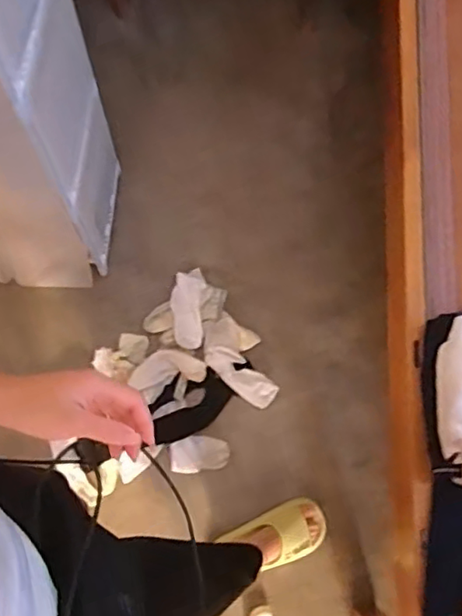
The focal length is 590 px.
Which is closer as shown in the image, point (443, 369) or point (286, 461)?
point (443, 369)

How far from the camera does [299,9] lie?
4.945ft

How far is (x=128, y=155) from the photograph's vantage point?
144.4 cm

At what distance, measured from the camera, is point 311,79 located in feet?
4.96

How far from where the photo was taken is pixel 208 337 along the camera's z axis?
129.4cm

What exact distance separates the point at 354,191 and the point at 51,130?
2.519ft

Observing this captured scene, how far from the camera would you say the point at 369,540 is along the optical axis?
3.902 ft

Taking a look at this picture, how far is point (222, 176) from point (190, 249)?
0.695 feet

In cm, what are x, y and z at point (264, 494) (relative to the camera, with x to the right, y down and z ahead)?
(6.9, 41.4, 127.2)

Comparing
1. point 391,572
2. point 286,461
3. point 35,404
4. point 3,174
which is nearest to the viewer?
point 35,404

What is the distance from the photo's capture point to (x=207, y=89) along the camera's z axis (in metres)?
1.51

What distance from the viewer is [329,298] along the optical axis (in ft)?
4.43

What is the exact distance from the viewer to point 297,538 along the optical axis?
1.14 m

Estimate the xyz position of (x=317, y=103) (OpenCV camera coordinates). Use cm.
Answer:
(20.7, -49.6, 150.2)

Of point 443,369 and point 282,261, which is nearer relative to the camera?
point 443,369

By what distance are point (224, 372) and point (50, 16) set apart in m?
0.75

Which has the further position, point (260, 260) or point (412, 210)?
point (260, 260)

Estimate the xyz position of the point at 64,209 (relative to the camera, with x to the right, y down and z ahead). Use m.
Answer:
(-0.293, -0.168, 1.020)

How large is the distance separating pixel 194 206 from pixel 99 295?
321mm

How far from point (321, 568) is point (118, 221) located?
0.90m

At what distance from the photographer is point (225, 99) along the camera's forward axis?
1508mm

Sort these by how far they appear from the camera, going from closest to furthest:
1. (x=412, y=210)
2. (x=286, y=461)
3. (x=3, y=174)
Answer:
1. (x=3, y=174)
2. (x=412, y=210)
3. (x=286, y=461)

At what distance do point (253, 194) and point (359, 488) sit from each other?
28.48 inches
